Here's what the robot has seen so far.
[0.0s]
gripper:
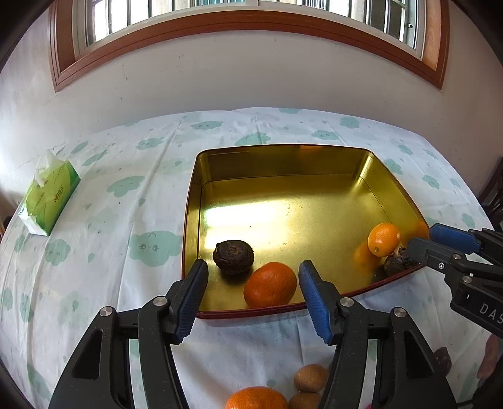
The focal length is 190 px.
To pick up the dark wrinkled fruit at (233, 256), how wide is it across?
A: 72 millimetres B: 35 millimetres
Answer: B
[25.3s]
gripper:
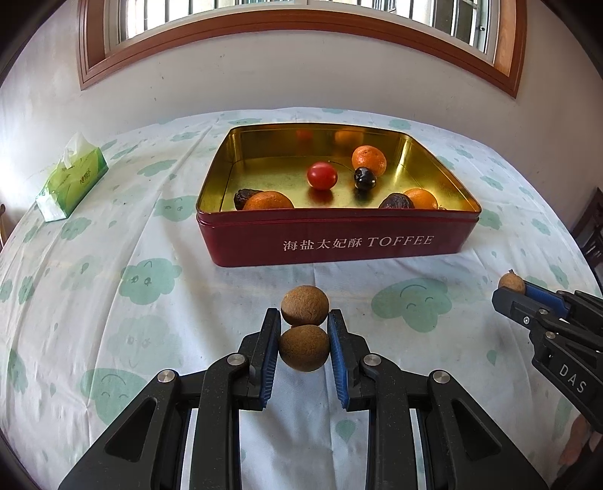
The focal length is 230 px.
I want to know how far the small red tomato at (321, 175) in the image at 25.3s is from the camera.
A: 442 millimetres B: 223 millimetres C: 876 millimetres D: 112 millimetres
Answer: B
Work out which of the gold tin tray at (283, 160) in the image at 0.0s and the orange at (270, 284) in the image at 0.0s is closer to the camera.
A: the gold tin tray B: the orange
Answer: B
